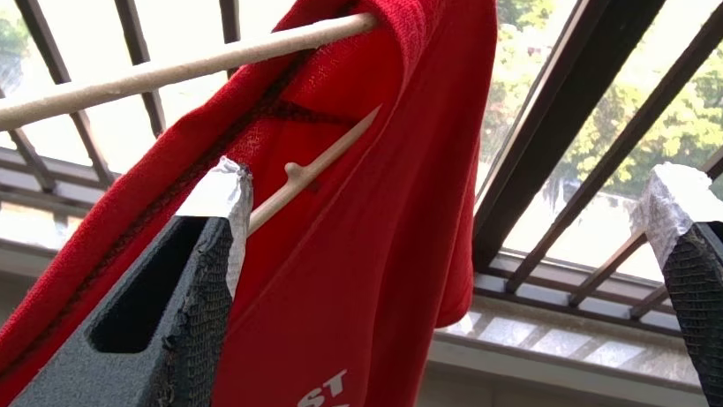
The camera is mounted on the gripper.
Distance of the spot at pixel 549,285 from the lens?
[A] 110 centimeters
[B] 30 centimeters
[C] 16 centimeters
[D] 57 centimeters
[A]
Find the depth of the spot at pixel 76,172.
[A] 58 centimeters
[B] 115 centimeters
[B]
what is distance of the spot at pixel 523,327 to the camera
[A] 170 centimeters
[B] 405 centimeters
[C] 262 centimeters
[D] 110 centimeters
[D]
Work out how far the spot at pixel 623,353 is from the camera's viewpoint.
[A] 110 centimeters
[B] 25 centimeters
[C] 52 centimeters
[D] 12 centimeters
[A]
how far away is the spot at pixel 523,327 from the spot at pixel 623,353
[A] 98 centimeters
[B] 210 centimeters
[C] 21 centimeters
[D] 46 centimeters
[C]
